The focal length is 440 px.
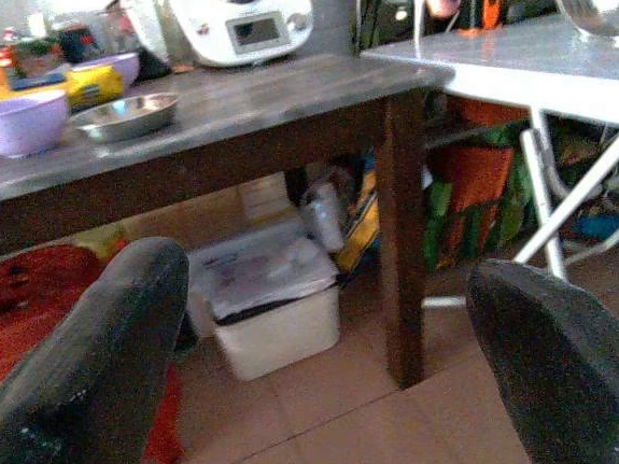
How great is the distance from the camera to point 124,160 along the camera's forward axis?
0.53 metres

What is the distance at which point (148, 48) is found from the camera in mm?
1017

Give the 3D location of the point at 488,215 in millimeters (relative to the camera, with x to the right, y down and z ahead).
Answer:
(502, -46, 1235)

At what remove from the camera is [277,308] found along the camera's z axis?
1009mm

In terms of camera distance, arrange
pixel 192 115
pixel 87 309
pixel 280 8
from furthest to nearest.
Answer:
pixel 280 8 → pixel 192 115 → pixel 87 309

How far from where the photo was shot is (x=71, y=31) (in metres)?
0.97

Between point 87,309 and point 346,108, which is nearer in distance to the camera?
point 87,309

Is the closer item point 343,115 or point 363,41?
point 343,115

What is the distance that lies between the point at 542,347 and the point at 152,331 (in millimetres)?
69

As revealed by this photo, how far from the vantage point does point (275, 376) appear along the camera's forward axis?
3.650 ft

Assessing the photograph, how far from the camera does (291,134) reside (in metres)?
0.62

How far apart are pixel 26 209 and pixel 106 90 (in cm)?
35.4

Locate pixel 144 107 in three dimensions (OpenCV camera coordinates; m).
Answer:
(-0.248, -0.188, 0.652)

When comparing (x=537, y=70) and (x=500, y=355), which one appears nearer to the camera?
(x=500, y=355)

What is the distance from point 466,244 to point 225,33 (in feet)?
2.87

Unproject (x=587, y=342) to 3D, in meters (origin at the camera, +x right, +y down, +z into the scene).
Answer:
(0.043, 0.017, 0.068)

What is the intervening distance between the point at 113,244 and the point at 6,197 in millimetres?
598

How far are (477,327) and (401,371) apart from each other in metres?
0.95

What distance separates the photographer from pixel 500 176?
46.42 inches

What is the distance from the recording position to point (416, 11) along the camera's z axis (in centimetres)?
95.2

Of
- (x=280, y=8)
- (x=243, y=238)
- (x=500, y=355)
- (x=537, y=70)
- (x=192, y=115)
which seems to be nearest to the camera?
(x=500, y=355)

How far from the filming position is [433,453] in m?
0.89

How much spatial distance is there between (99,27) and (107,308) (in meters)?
1.15
